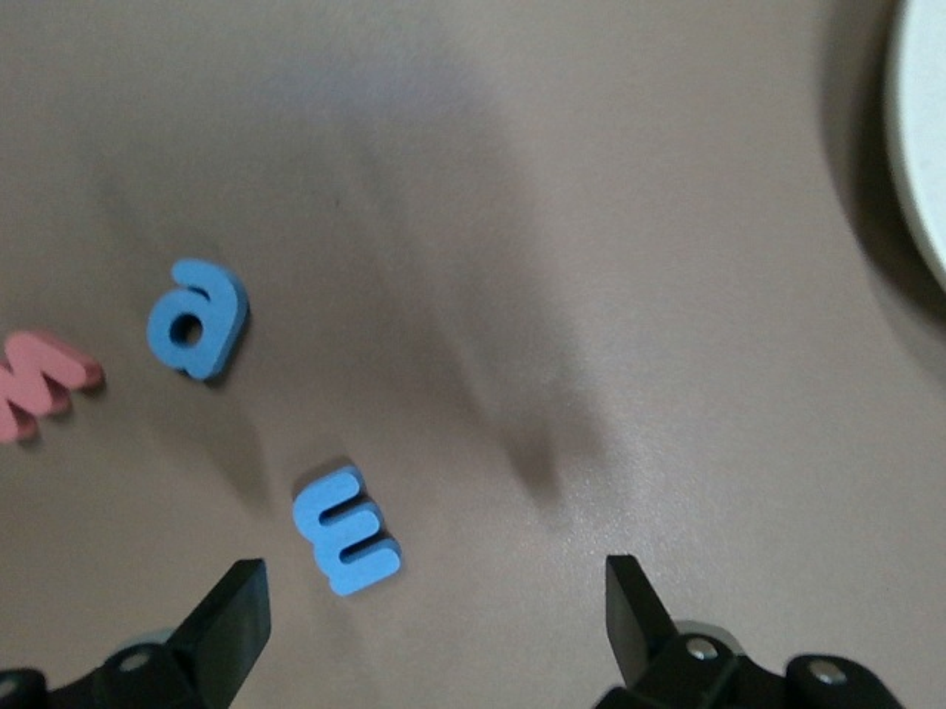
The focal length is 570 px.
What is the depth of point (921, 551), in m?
0.19
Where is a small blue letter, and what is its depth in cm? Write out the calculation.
Position in the image: (212, 296)
Edges: (174, 368), (221, 268)
Apparent size = √((221 − 174)² + (368 − 268)²) = 110 px
Actual size ≈ 3.4 cm
Distance = focal length × actual size ÷ apparent size = 570 × 3.4 ÷ 110 = 17.6 cm
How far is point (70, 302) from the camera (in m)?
0.18
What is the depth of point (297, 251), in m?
0.18
